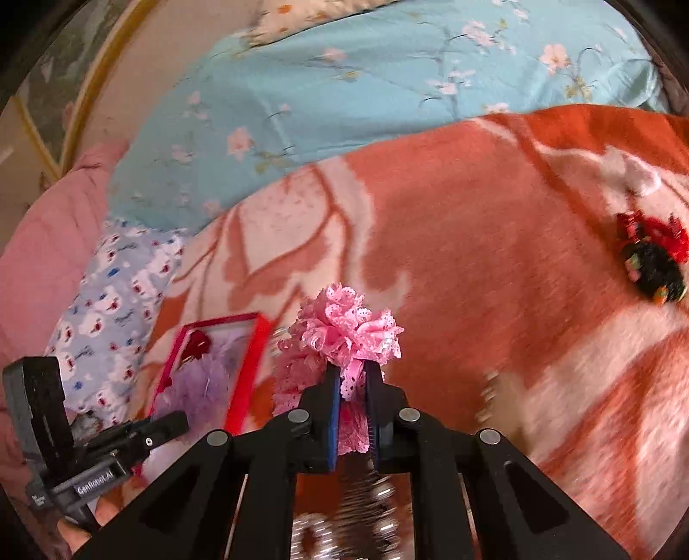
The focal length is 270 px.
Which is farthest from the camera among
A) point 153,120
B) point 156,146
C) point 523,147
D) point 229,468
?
point 156,146

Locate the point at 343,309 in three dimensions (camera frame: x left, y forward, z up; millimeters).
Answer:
(3, 124, -6)

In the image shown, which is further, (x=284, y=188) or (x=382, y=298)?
(x=284, y=188)

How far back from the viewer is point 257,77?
29.9 cm

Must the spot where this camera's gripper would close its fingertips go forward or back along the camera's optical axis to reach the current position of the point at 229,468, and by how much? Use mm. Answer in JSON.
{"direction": "back", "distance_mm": 68}

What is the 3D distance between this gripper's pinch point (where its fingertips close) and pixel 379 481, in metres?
0.10

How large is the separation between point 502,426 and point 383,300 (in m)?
0.18

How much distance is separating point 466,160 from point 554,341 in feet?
0.85

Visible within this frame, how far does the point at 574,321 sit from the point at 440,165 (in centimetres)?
26.2

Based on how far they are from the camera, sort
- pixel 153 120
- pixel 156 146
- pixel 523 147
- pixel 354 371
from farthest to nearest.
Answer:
pixel 156 146
pixel 153 120
pixel 523 147
pixel 354 371

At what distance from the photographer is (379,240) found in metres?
0.33

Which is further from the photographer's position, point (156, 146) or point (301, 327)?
point (156, 146)

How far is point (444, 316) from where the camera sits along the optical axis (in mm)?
228

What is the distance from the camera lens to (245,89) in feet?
1.02

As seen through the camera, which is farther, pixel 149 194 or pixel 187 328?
pixel 149 194

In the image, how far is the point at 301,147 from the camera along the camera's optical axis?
399 millimetres

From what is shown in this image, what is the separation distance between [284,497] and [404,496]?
134mm

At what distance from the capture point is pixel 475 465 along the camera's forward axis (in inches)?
2.44

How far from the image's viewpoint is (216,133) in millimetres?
374

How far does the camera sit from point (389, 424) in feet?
0.26

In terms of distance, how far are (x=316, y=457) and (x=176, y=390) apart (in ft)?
0.57

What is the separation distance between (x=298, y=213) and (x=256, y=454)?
0.40 meters

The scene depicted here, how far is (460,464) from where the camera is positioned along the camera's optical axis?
2.56 inches

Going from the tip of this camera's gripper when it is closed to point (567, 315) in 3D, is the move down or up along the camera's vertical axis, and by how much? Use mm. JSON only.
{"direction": "up", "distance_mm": 22}

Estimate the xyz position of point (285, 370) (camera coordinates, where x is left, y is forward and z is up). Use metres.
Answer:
(0.033, 0.130, -0.038)

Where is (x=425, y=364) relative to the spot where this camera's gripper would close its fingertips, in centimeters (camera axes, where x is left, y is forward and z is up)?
(-6.3, 8.4, -2.1)

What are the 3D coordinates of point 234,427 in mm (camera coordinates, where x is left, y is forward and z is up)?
(126, 244, -143)
